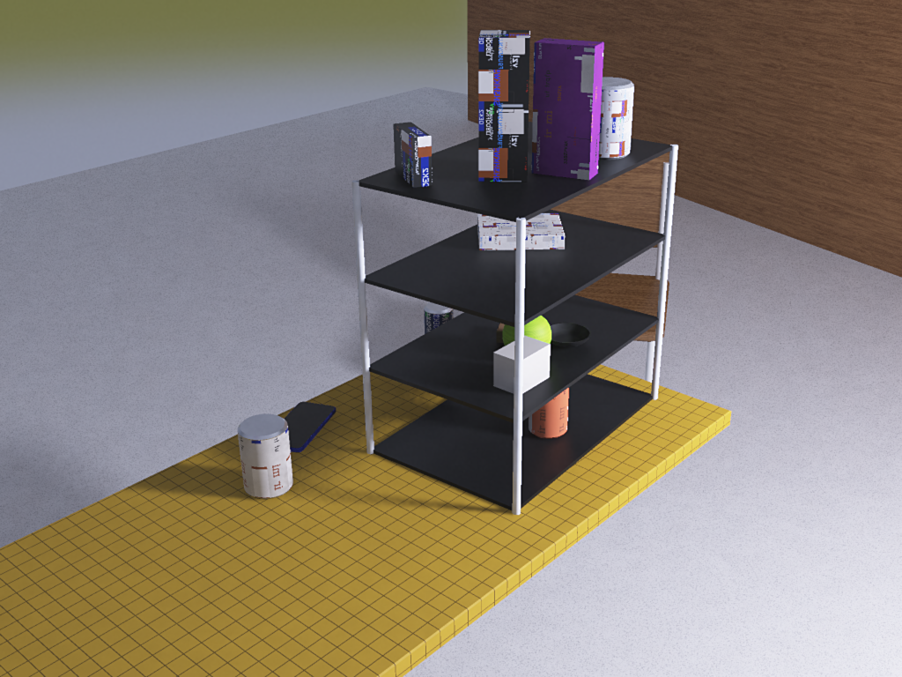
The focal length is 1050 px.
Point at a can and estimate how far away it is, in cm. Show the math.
Position in the image: (265, 456)
Endpoints: (261, 415), (269, 498)
Size in pixels = sqrt((269 - 261)^2 + (498 - 415)^2) = 83 px
Real size ≈ 12.5 cm
Distance = focal length * real size / size in pixels = 1050 * 12.5 / 83 = 158.1 cm
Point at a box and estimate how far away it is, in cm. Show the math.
Position in the image: (503, 104)
Endpoints: (504, 30), (504, 181)
Size in pixels = 181 - 30 = 151 px
Real size ≈ 20.5 cm
Distance = focal length * real size / size in pixels = 1050 * 20.5 / 151 = 142.5 cm
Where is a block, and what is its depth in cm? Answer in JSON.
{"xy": [532, 365], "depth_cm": 154.1}
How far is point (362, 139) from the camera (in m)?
6.483
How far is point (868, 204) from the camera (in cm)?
441.2
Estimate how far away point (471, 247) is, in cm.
167.4
